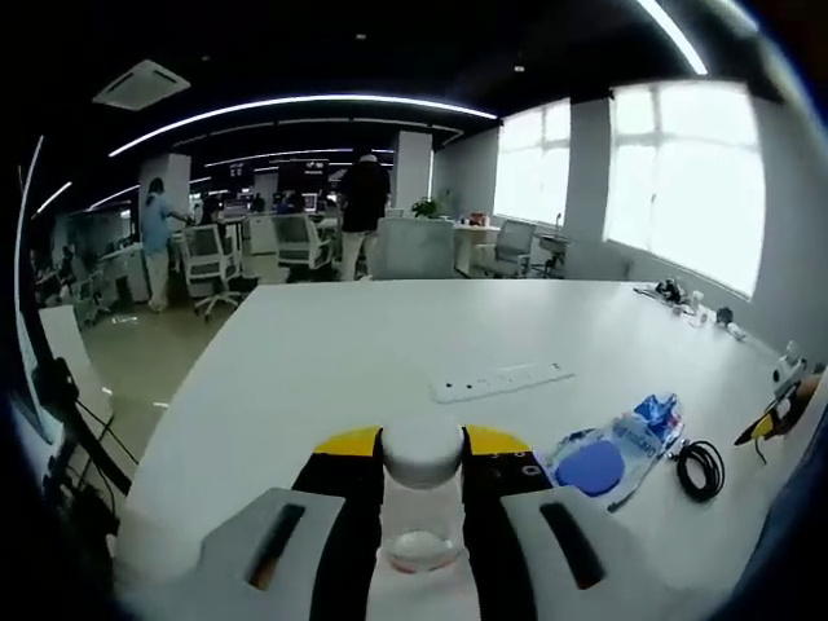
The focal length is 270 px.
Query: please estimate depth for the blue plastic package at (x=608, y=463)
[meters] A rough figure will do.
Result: Roughly 0.24 meters from the viewpoint.
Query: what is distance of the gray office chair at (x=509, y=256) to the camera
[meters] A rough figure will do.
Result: About 2.90 meters.
